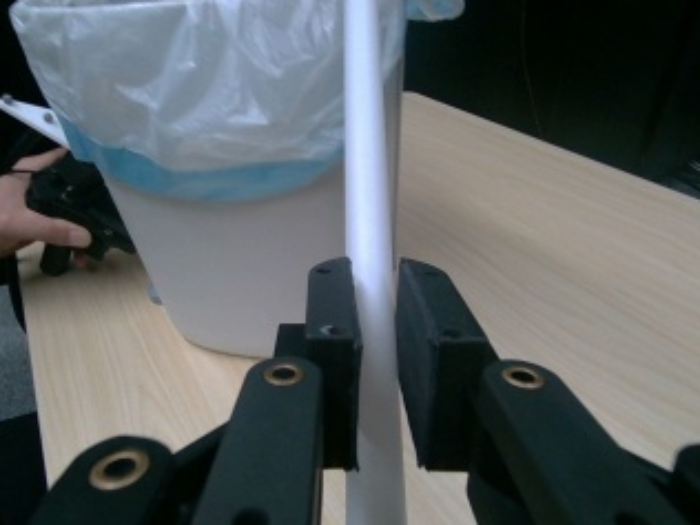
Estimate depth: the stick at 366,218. 111mm.
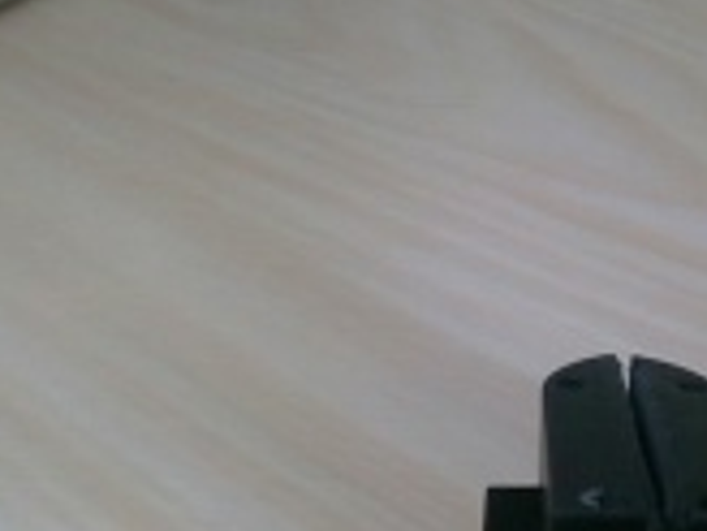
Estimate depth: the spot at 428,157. 189mm.
